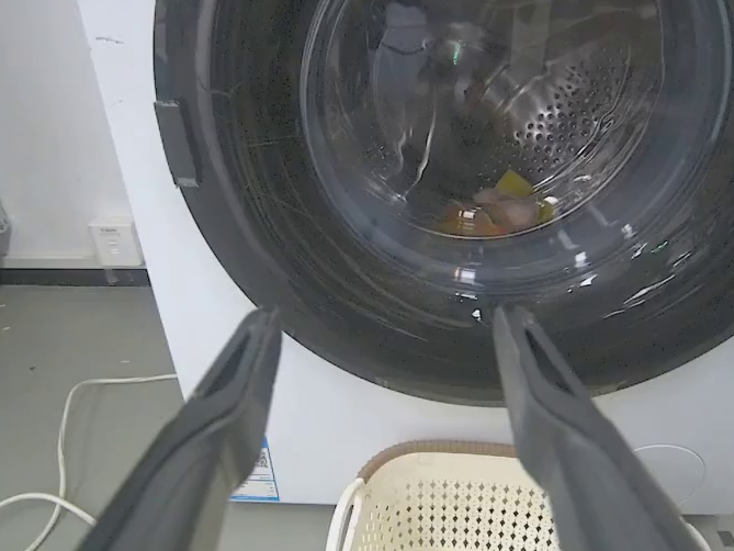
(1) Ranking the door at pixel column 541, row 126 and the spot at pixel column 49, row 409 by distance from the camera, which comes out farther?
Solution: The spot at pixel column 49, row 409.
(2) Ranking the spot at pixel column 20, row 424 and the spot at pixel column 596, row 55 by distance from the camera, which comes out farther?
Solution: The spot at pixel column 20, row 424.
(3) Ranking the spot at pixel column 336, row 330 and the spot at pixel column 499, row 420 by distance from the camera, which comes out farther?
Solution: The spot at pixel column 499, row 420.
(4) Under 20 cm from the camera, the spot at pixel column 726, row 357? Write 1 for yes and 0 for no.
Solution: 0
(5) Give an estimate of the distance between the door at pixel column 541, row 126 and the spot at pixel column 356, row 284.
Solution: 20 cm.
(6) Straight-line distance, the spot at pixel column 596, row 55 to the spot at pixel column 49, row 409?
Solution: 90 cm.
